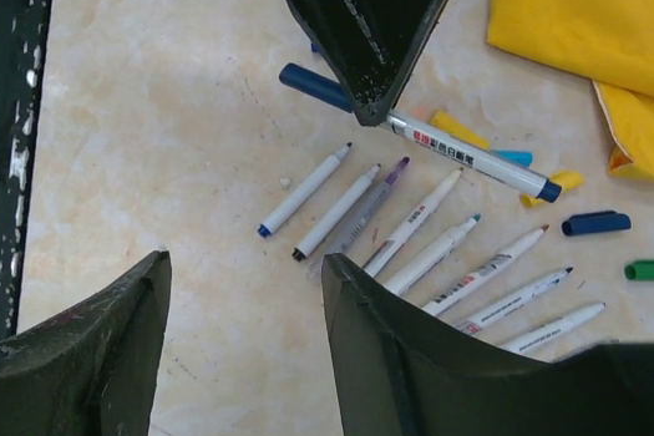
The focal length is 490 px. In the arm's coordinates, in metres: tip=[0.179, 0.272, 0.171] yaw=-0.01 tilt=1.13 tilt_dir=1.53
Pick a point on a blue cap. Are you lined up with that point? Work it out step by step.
Blue cap: at (607, 221)
Spot straight below the gripper: (229, 294)
Offset right in the image: about 0.248 m
Offset up in the image: about 0.049 m
Image right, in the arm's axes = (cos(yaw), sin(yaw)) = (cos(-0.01), sin(-0.01)) = (1.000, -0.010)
Image up, in the arm's axes = (-sin(yaw), cos(yaw)) = (0.010, 1.000)
Move = offset right * image right + offset up * image up = 0.248 * (1.000, -0.010) + 0.049 * (0.010, 1.000) = (0.248, 0.047) m
Target = tip + move = (0.179, 0.272) + (0.248, 0.047) = (0.427, 0.319) m
Distance to move = sqrt(0.248^2 + 0.047^2) = 0.252 m
Lined up (within 0.02 m)? 0.252 >= 0.02, so no
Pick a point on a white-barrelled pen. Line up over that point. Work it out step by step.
White-barrelled pen: at (561, 324)
Spot straight below the gripper: (229, 294)
Offset right in the image: about 0.208 m
Offset up in the image: about -0.017 m
Image right, in the arm's axes = (cos(yaw), sin(yaw)) = (cos(-0.01), sin(-0.01)) = (1.000, -0.010)
Image up, in the arm's axes = (-sin(yaw), cos(yaw)) = (0.010, 1.000)
Move = offset right * image right + offset up * image up = 0.208 * (1.000, -0.010) + (-0.017) * (0.010, 1.000) = (0.208, -0.019) m
Target = tip + move = (0.179, 0.272) + (0.208, -0.019) = (0.387, 0.253) m
Distance to move = sqrt(0.208^2 + (-0.019)^2) = 0.209 m
Lined up already (within 0.02 m)? 0.209 >= 0.02, so no
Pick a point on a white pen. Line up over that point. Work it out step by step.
White pen: at (314, 237)
Spot straight below the gripper: (229, 294)
Offset right in the image: about 0.052 m
Offset up in the image: about 0.036 m
Image right, in the arm's axes = (cos(yaw), sin(yaw)) = (cos(-0.01), sin(-0.01)) = (1.000, -0.010)
Image up, in the arm's axes = (-sin(yaw), cos(yaw)) = (0.010, 1.000)
Move = offset right * image right + offset up * image up = 0.052 * (1.000, -0.010) + 0.036 * (0.010, 1.000) = (0.052, 0.035) m
Target = tip + move = (0.179, 0.272) + (0.052, 0.035) = (0.231, 0.307) m
Distance to move = sqrt(0.052^2 + 0.035^2) = 0.063 m
Lined up already (within 0.02 m)? 0.063 >= 0.02, so no
